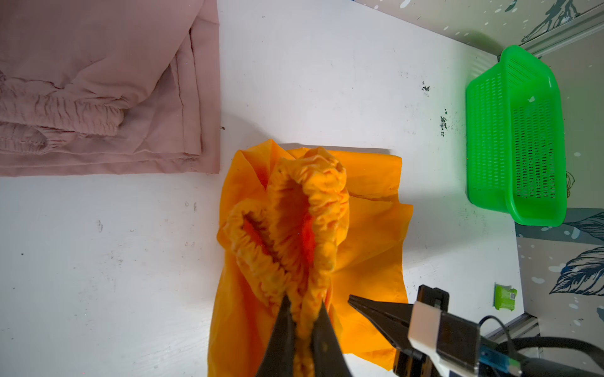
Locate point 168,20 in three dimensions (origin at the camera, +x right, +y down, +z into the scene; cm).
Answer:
(-15.1, -17.5, 24.2)

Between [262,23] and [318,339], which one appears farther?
[262,23]

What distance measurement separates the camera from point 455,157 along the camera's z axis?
51.6 cm

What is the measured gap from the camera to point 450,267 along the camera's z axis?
1.579 ft

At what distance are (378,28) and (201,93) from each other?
0.39 metres

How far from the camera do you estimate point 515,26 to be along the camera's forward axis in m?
0.54

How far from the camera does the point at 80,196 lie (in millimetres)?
237

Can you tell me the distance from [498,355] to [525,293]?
66.3 centimetres

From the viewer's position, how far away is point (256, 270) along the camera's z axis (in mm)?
95

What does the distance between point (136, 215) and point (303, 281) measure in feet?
0.85

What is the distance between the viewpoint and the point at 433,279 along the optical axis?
0.46m

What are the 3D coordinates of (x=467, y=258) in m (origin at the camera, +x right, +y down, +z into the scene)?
(0.400, 0.168, 0.509)

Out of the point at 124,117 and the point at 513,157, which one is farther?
the point at 513,157

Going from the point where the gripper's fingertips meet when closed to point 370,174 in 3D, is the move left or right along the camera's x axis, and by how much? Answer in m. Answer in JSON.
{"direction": "right", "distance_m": 0.128}

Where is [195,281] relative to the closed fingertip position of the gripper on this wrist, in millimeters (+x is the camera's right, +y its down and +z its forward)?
(-137, 69, 183)

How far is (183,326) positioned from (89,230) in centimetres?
15.2

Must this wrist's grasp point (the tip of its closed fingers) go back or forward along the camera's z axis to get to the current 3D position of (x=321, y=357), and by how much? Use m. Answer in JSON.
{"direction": "back", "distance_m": 0.032}

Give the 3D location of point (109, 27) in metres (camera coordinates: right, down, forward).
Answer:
(-0.193, -0.148, 0.214)

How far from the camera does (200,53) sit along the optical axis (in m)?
0.28

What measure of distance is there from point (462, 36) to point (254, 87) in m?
0.60

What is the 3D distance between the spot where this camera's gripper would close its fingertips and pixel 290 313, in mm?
15

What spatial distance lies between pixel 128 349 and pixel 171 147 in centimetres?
22.4

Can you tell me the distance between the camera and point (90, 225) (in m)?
0.24

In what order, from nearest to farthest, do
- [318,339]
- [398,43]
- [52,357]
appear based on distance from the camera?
[318,339] < [52,357] < [398,43]

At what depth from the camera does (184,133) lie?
26.3cm

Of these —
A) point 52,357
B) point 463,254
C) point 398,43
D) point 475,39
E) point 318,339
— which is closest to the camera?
point 318,339

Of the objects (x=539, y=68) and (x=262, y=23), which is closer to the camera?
(x=262, y=23)
